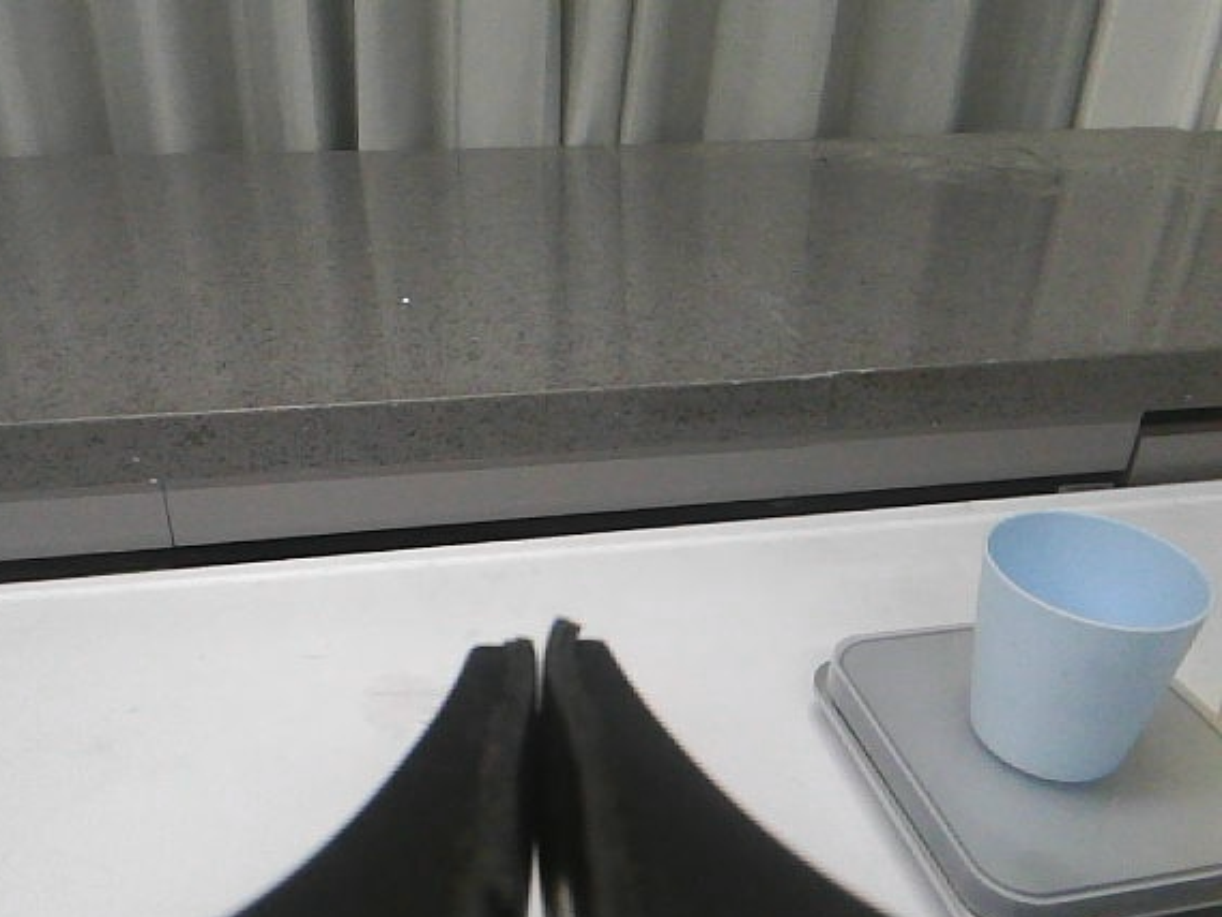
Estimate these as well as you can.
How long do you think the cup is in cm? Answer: About 10.0 cm
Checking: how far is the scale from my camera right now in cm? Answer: About 35.9 cm
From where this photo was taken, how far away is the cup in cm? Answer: About 34.8 cm
